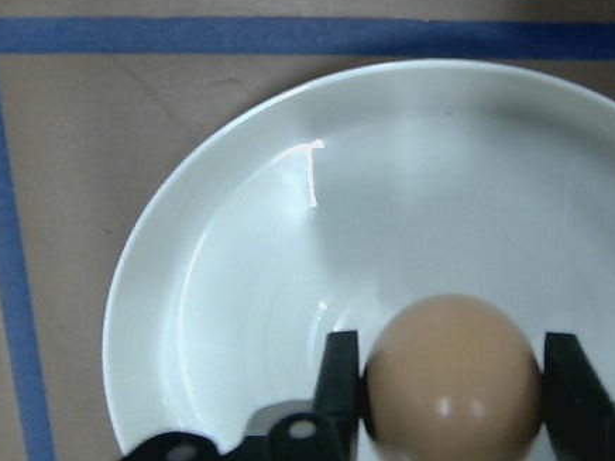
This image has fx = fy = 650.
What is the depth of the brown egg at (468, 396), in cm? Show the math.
Real size ≈ 3.5 cm
Opposite edges: (367, 396), (539, 396)
Size in pixels = 539 - 367 = 172 px
Distance = focal length · real size / size in pixels = 650 · 3.5 / 172 = 13.2 cm
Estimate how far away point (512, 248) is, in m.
0.182
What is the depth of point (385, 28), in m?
0.173
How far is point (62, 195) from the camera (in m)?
0.191
